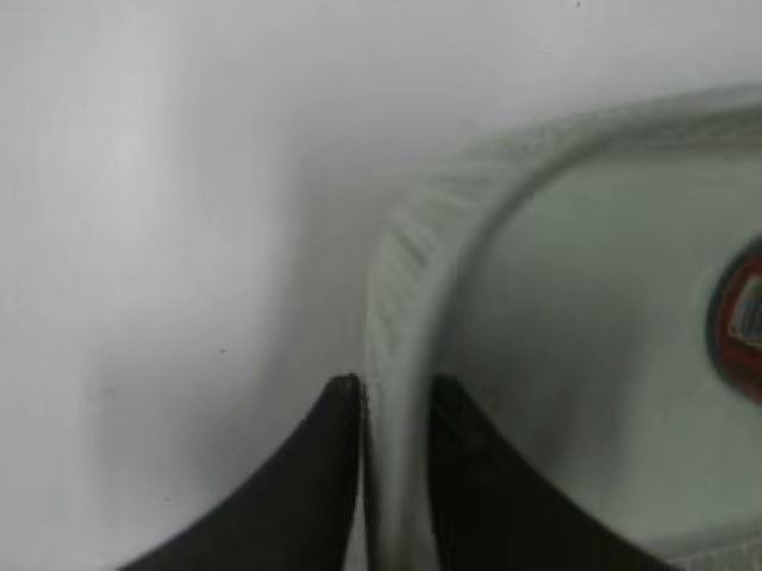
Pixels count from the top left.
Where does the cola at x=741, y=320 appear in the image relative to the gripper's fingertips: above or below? above
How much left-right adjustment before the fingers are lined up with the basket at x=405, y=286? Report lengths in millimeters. right 3 millimeters
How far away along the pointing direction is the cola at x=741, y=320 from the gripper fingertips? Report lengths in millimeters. approx. 55 millimeters
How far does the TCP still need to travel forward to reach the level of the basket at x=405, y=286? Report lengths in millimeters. approx. 44 millimeters
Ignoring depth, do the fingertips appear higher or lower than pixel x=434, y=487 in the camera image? higher
